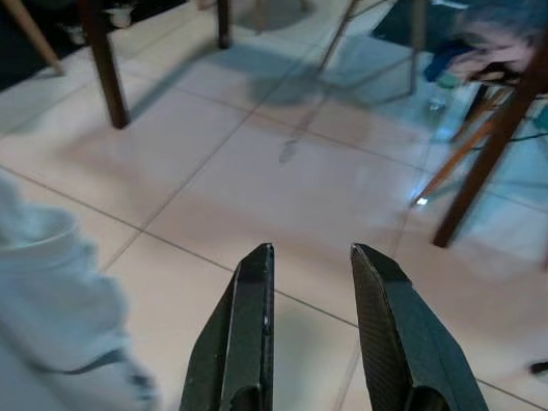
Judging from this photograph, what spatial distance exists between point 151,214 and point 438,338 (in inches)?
40.47

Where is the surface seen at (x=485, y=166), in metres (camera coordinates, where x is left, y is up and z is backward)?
(-0.426, 0.078, -0.837)

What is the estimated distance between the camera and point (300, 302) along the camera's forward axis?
90.4 centimetres

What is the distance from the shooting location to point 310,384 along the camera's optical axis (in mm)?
799

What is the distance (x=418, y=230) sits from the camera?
3.459ft

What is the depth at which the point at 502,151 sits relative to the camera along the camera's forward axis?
803 mm

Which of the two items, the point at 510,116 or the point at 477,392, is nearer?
the point at 477,392

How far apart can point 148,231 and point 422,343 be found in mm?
994

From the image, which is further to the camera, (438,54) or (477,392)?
(438,54)

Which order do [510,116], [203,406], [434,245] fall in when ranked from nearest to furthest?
[203,406], [510,116], [434,245]

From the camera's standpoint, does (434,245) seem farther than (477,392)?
Yes

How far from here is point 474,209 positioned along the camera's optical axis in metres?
1.12

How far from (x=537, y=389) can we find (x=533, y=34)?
26.83 inches

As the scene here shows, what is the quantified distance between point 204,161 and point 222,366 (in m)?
1.14

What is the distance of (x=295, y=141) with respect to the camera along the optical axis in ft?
4.15

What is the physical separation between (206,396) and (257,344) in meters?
0.01

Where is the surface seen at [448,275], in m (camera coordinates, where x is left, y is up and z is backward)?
(-0.406, -0.162, -0.969)

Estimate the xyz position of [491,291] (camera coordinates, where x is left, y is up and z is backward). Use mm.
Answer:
(-493, -194, -944)

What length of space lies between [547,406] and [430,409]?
95.0 centimetres

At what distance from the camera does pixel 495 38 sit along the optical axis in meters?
0.81

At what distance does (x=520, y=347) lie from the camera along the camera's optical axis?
86.4cm

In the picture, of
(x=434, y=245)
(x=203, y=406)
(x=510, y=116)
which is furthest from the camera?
(x=434, y=245)

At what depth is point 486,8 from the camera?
823 mm
